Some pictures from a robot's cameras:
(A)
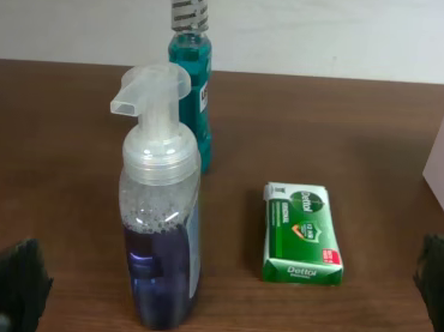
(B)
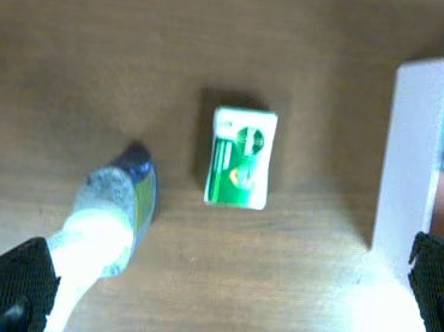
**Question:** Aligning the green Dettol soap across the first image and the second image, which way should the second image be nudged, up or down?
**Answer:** Down

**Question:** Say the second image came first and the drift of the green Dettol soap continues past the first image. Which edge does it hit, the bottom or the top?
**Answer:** The bottom

